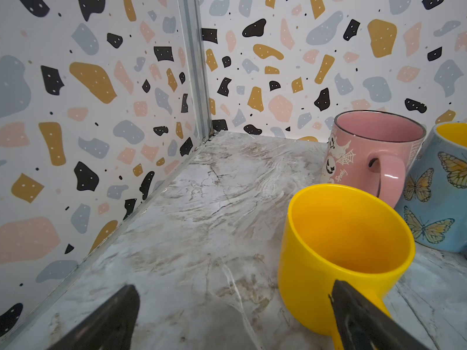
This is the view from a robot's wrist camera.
distance, fingertips to the yellow mug at (x=347, y=238): 13.4 cm
